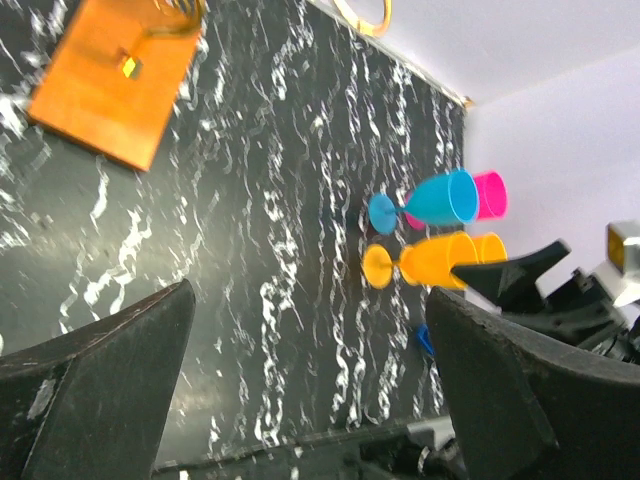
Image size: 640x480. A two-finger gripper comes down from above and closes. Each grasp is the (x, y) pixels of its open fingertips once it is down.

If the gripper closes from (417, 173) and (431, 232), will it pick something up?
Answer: No

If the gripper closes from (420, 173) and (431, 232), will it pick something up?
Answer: No

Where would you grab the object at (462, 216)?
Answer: [[437, 172], [448, 228]]

